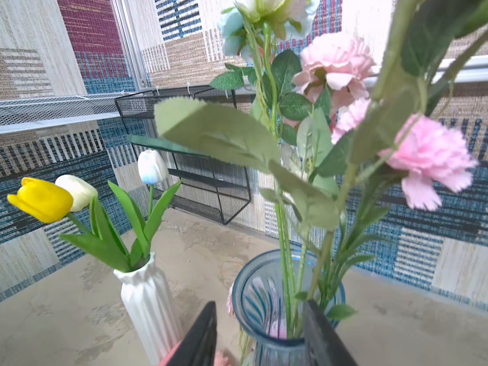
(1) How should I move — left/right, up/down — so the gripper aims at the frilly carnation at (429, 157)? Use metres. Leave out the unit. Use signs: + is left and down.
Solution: [-0.080, -0.053]
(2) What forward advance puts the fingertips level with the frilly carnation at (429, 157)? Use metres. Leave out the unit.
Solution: 0.040
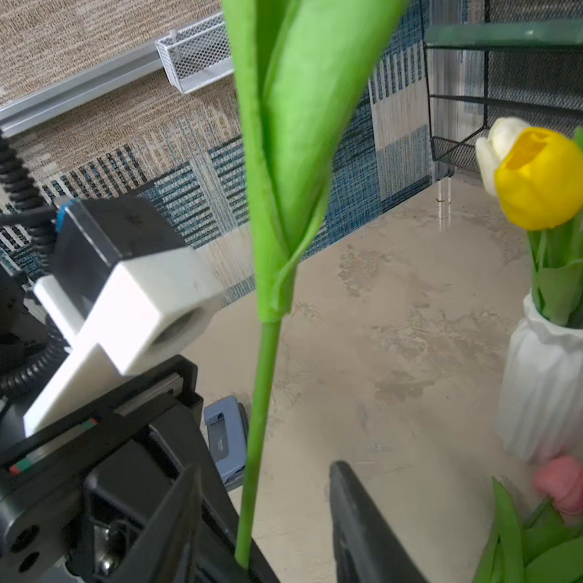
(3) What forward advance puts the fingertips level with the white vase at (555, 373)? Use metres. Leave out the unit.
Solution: 0.135
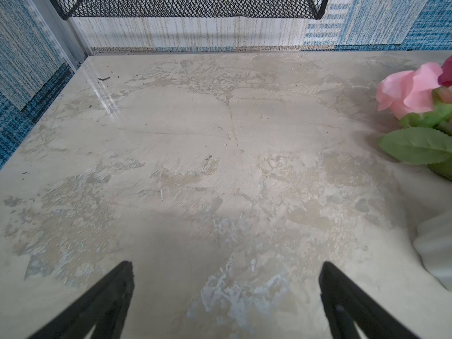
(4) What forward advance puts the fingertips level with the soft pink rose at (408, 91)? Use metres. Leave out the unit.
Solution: 0.127
